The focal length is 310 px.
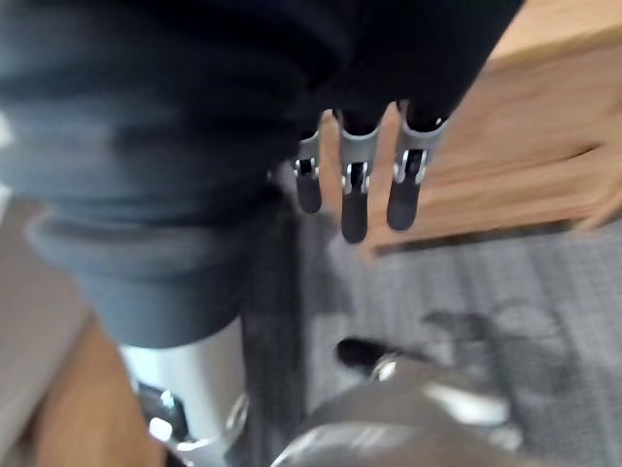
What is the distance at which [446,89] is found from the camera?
84 mm

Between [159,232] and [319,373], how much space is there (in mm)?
856

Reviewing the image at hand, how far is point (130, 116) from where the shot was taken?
2.14 inches

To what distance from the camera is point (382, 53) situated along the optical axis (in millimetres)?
71

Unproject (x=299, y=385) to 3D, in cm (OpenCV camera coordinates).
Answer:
(1.0, 38.0, 85.1)

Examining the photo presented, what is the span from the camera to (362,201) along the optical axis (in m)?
0.171

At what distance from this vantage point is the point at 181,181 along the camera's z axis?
6.3cm

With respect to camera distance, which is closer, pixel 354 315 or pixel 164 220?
pixel 164 220

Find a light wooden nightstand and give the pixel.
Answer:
(544, 136)

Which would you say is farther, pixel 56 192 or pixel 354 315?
pixel 354 315

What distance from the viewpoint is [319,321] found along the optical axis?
91.8cm

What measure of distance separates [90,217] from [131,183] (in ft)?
0.058

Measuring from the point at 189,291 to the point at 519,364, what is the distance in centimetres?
86.7

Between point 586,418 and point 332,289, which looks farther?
point 332,289

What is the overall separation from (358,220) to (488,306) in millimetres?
775

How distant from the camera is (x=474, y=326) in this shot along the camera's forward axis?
0.775 meters

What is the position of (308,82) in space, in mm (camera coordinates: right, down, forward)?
(3, -36, 67)

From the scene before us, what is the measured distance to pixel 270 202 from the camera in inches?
3.67
